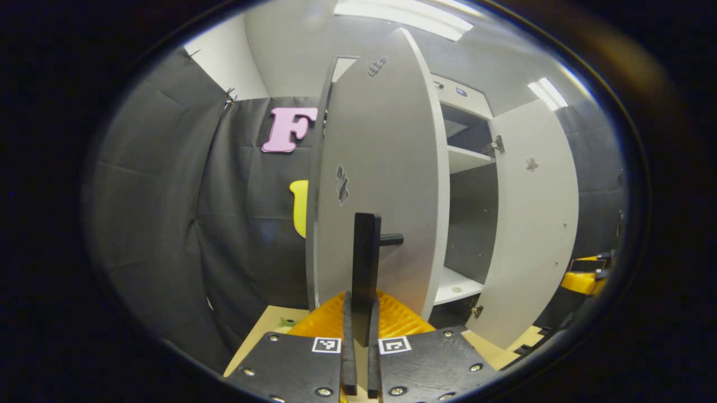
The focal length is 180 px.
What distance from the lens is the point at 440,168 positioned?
4.92 inches

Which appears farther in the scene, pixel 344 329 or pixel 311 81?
pixel 311 81

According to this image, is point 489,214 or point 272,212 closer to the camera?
point 489,214

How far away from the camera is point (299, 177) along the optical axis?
0.784 metres

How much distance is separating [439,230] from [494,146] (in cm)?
48.0

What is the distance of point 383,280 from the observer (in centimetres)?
15.9

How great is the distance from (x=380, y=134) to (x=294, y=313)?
37.57 inches

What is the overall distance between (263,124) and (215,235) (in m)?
0.680

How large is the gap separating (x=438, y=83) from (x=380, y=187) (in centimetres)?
45.9

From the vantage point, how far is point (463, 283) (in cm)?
46.8

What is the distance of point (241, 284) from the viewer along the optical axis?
70.2 centimetres

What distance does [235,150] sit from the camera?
0.710 m

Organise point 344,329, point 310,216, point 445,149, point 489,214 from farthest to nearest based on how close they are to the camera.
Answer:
1. point 489,214
2. point 310,216
3. point 445,149
4. point 344,329

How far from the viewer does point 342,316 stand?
10.0 cm

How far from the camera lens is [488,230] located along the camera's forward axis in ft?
1.430

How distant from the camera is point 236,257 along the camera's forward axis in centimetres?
70.2

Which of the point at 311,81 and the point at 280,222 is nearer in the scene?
the point at 280,222

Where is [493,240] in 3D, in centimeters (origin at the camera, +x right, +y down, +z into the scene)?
(40.7, 12.1, 40.8)

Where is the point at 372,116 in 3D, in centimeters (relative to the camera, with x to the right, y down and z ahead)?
(2.0, -12.4, 19.6)

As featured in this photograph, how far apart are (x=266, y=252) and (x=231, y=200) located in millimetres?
327

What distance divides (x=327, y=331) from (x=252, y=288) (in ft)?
3.022

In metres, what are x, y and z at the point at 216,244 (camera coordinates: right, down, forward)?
(-0.685, 0.222, 0.665)

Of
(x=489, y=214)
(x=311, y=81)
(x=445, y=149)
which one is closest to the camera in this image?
(x=445, y=149)
